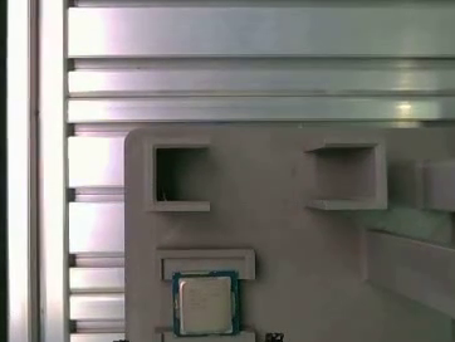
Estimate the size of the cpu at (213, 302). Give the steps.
True size ~ 3.8 cm
Edges: (174, 304), (241, 302)
Apparent size = sqrt((241 - 174)**2 + (304 - 302)**2) = 67 px
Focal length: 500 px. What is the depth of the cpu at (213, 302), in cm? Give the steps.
Distance = focal length * true size / apparent size = 500 * 3.8 / 67 = 28.4 cm
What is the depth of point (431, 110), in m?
0.31
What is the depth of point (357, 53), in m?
0.31
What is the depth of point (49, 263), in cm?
30.1
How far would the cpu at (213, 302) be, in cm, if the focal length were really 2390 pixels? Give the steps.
Distance = focal length * true size / apparent size = 2390 * 3.8 / 67 = 135.6 cm
